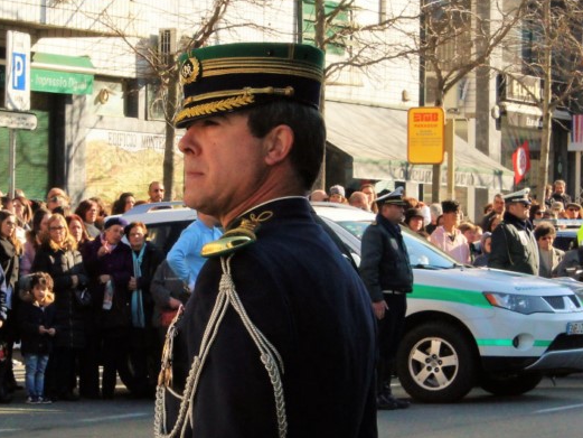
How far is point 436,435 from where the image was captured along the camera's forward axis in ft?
47.6

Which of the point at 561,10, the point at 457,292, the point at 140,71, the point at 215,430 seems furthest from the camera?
the point at 561,10

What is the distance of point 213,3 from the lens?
97.7 ft

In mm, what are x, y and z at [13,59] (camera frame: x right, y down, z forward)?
(-2721, -1560, 18285)

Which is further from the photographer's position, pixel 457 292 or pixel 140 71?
pixel 140 71

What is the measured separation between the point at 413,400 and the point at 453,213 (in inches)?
172

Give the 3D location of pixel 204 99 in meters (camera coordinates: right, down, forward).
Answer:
(-0.17, -0.24, 3.74)

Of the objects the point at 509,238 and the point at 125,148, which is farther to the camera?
the point at 125,148

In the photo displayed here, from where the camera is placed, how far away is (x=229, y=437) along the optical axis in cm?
343

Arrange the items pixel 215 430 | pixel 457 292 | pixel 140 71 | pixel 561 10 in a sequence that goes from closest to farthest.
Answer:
1. pixel 215 430
2. pixel 457 292
3. pixel 140 71
4. pixel 561 10

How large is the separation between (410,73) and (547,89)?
260 centimetres

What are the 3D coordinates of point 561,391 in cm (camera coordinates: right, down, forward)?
(264, 169, 1861)

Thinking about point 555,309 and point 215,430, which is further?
point 555,309

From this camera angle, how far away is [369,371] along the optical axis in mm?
3724

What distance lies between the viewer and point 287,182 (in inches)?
146

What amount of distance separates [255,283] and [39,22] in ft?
72.4

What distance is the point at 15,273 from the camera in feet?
56.6

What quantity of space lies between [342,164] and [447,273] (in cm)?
1431

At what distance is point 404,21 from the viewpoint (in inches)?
1288

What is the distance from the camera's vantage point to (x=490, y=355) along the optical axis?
17.1m

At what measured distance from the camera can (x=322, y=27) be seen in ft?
84.0

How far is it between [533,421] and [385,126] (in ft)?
62.1

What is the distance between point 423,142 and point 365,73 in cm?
928
